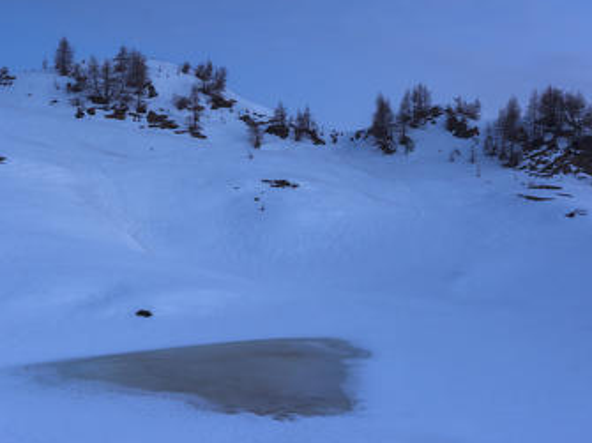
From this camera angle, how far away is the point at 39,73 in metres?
78.2

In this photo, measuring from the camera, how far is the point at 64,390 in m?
14.2

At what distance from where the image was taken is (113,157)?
50.1 metres

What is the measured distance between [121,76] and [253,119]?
2108cm

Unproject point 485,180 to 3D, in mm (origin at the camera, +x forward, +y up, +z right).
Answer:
(53795, 4073, 19079)

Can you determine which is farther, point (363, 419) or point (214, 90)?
point (214, 90)

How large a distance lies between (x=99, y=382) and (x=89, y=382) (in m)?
0.30

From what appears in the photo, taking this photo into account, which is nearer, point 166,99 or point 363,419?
point 363,419

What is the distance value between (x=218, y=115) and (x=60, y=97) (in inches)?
782

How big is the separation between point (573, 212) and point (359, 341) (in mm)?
26277

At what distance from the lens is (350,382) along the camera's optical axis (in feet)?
51.3

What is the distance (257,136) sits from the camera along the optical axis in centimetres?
6469

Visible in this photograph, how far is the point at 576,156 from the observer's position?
5720 cm

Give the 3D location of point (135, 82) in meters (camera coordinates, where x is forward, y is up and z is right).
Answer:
(77.29, 19.80, -22.92)

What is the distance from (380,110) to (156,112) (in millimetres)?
29498

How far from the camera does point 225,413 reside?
41.8ft

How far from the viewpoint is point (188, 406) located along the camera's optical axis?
13229mm

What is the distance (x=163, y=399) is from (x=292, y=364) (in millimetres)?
4878

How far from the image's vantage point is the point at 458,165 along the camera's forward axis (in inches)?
2506

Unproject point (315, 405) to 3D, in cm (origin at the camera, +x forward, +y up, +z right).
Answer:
(1366, -480, 50)
